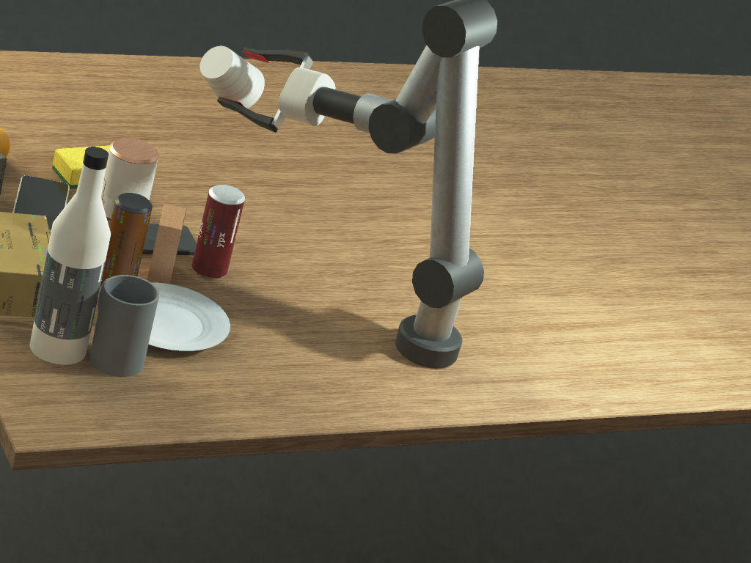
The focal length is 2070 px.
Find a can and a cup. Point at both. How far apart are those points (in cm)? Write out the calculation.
Can: at (218, 232), depth ~ 297.9 cm
Cup: at (232, 76), depth ~ 303.5 cm
Gap across the image ~ 22.9 cm
Depth gap = 303.5 - 297.9 = 5.6 cm
Total distance = sqrt(gap across the image**2 + depth gap**2) = sqrt(22.9**2 + 5.6**2) = 23.6 cm
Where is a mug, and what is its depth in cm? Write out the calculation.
Pixel: (123, 325)
Opposite edges: (111, 374), (133, 276)
Apparent size = sqrt((133 - 111)**2 + (374 - 276)**2) = 100 px
True size ~ 13.4 cm
Distance = focal length * true size / apparent size = 2070 * 13.4 / 100 = 277.4 cm
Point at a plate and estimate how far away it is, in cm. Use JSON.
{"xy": [187, 320], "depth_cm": 290.4}
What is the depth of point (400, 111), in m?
2.859
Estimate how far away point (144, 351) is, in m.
2.753
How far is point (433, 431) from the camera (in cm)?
283.6
